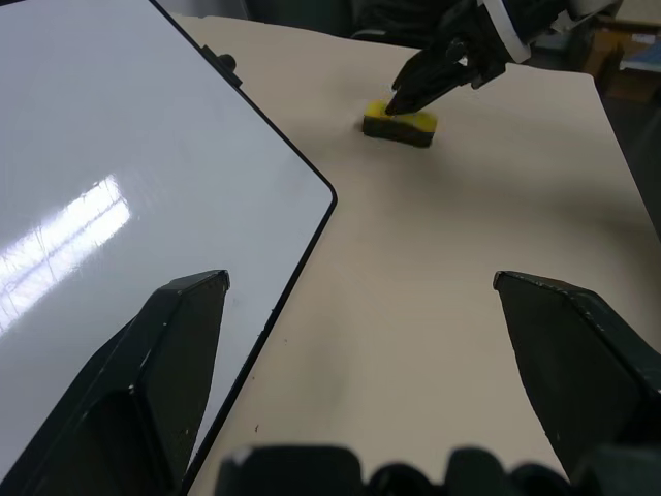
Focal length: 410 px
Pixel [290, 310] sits 23.9cm from the camera.
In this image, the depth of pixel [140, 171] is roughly 22.5cm.
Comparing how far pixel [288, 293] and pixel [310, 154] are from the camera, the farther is pixel [310, 154].
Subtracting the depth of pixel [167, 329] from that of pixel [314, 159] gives 29.8cm.
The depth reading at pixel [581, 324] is 7.0cm.
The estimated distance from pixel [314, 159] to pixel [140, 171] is 17.0cm.
